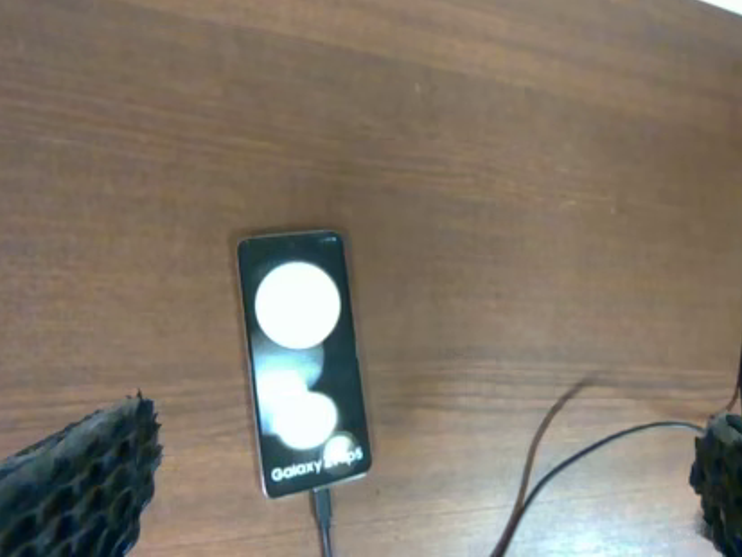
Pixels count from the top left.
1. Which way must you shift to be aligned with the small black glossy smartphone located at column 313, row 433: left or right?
left
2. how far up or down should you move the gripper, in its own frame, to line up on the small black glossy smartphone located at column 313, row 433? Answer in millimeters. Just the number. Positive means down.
211
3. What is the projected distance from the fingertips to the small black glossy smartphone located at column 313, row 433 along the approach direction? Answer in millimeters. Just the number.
212
